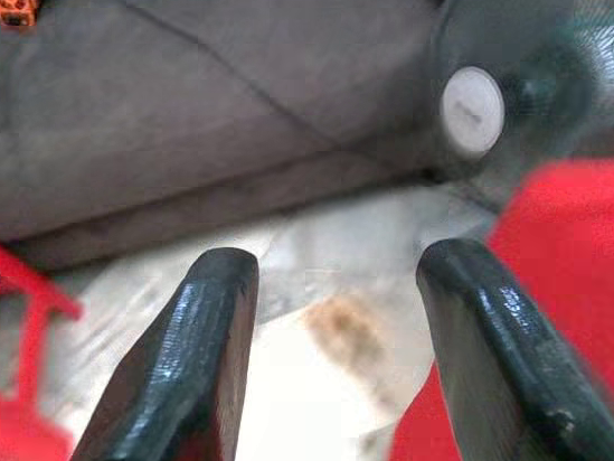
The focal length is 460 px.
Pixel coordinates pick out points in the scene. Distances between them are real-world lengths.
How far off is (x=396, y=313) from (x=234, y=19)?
1.815 feet

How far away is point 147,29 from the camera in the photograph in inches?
26.85

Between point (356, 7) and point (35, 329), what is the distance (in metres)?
0.718

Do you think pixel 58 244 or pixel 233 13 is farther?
pixel 58 244

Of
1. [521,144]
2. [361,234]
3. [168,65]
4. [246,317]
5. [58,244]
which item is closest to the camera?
[246,317]

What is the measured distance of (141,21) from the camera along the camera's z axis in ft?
2.270

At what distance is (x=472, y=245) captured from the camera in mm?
94

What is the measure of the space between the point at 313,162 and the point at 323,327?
29.3 centimetres

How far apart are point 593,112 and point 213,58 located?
0.490 meters

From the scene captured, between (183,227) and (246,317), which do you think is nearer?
(246,317)

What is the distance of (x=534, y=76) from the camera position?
20.71 inches

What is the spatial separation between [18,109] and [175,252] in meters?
0.380

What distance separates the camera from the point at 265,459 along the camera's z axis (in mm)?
679

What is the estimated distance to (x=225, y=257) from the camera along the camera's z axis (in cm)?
8.8

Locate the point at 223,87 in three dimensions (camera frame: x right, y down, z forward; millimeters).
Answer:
(-122, -206, 661)

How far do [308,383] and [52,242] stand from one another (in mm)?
504

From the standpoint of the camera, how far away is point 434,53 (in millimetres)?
580

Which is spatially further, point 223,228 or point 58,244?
point 223,228

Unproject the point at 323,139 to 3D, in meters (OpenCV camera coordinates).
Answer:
(0.027, -0.150, 0.751)

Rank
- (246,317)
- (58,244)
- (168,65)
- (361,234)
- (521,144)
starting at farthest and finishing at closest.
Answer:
1. (361,234)
2. (58,244)
3. (168,65)
4. (521,144)
5. (246,317)

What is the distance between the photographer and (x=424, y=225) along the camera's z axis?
3.010 feet

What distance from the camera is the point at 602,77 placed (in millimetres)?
460

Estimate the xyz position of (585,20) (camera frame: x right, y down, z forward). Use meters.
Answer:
(0.282, -0.212, 0.459)
